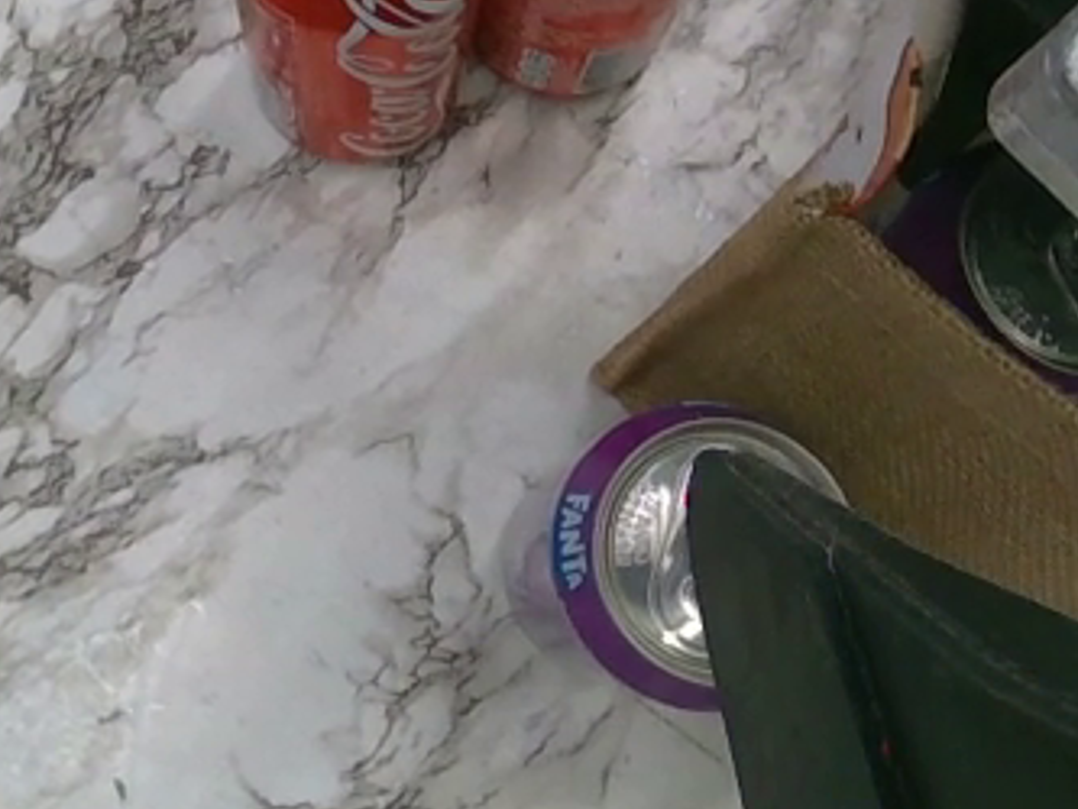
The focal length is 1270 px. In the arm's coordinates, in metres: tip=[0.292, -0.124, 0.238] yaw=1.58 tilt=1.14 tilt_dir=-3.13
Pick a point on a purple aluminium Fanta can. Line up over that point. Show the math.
Purple aluminium Fanta can: pixel (600, 567)
Going straight down, the gripper lands at: (350, 589)
Offset right in the image ≈ 0.052 m
Offset up in the image ≈ -0.002 m
Image right, in the arm's axes = (cos(yaw), sin(yaw)) = (cos(1.58), sin(1.58)) = (-0.009, 1.000)
Image up, in the arm's axes = (-sin(yaw), cos(yaw)) = (-1.000, -0.009)
Move = offset right * image right + offset up * image up = 0.052 * (-0.009, 1.000) + (-0.002) * (-1.000, -0.009) = (0.002, 0.052) m
Target = tip + move = (0.292, -0.124) + (0.002, 0.052) = (0.294, -0.072) m
Distance to move = sqrt(0.002^2 + 0.052^2) = 0.052 m
Lined up already (within 0.02 m)? 0.052 >= 0.02, so no
